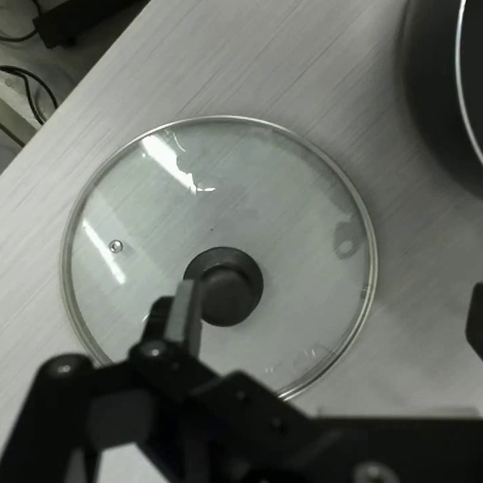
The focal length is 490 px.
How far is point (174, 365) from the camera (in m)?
0.11
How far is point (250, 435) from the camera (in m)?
0.08
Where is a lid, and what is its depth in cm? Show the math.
Location: (220, 185)
Edge pixels: (70, 220), (375, 278)
Apparent span = sqrt((375 - 70)^2 + (278 - 220)^2) = 310 px
True span: about 25.0 cm
Distance = focal length * true span / apparent span = 490 * 25.0 / 310 = 39.5 cm
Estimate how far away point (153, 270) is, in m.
0.40
